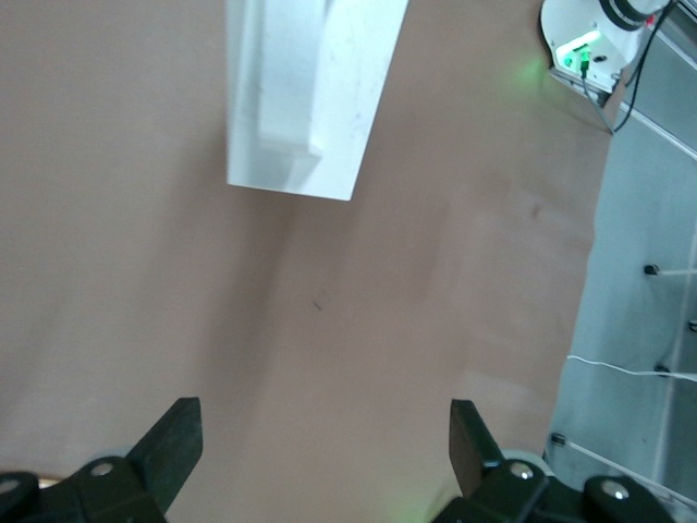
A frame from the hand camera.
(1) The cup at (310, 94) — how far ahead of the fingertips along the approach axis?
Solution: ~0.107 meters
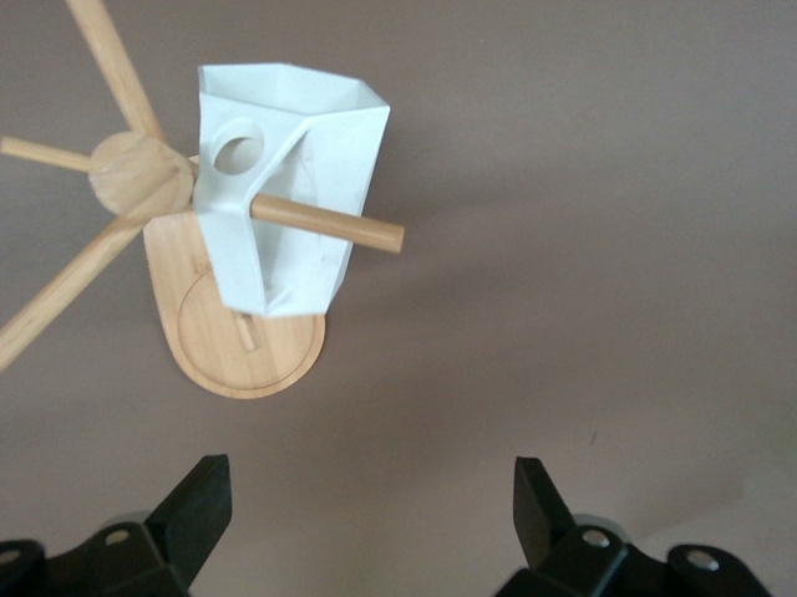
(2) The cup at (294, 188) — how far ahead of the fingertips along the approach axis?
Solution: ~0.032 meters
